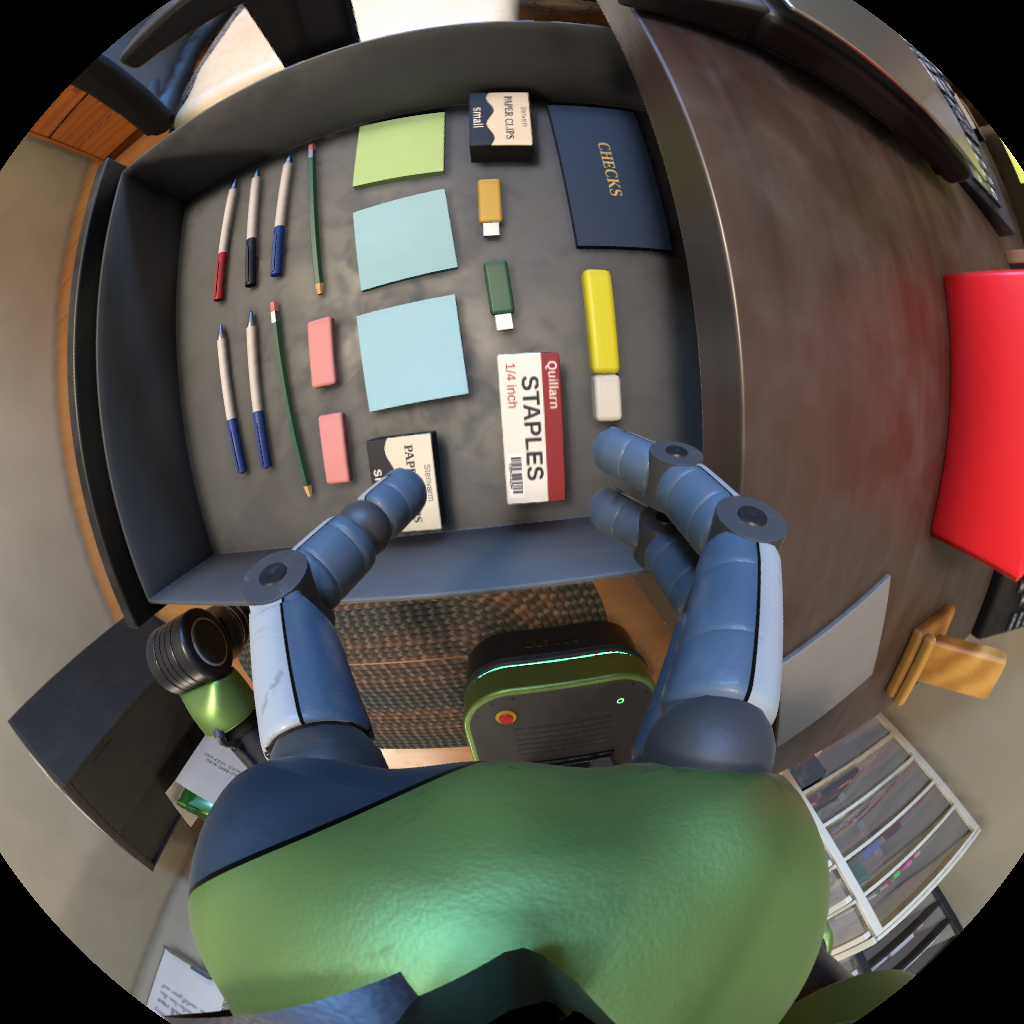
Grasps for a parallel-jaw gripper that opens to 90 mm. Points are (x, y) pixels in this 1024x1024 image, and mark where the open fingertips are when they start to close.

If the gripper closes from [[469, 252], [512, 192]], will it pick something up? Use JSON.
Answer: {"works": false, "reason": "slips"}

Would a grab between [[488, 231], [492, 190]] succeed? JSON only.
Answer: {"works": false, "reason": "too_narrow"}

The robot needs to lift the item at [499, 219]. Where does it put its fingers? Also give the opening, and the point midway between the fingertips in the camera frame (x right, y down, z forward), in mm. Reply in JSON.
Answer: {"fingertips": [[463, 212], [517, 208]], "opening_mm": 41, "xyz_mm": [-16, -232, 219]}

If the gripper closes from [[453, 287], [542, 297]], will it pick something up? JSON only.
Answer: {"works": true}

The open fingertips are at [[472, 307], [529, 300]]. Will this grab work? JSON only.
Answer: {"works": true}

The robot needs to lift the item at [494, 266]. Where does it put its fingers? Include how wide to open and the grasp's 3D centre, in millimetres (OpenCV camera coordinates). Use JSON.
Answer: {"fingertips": [[471, 298], [527, 292]], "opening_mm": 42, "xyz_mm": [-9, -159, 241]}

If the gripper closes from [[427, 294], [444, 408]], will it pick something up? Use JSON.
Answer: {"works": true}

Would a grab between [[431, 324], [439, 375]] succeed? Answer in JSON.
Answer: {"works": false, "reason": "too_narrow"}

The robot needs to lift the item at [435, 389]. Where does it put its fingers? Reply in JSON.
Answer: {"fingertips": [[357, 366], [472, 343]]}

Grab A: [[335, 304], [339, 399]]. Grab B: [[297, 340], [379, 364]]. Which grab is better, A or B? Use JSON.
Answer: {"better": "A", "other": "blocked"}

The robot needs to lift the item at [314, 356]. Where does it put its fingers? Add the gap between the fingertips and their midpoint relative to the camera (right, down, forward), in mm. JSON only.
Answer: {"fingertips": [[302, 359], [350, 347]], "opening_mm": 44, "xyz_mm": [-145, -123, 246]}

